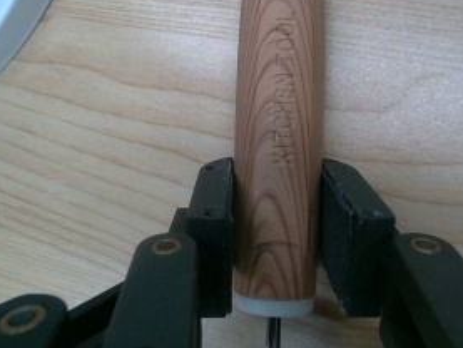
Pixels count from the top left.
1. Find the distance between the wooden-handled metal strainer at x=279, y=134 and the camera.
8.6 cm
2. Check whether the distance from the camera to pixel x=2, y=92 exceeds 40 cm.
no
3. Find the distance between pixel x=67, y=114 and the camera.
13.9 cm
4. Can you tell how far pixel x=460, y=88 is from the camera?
9.6 cm
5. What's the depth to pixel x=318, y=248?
9.2 cm
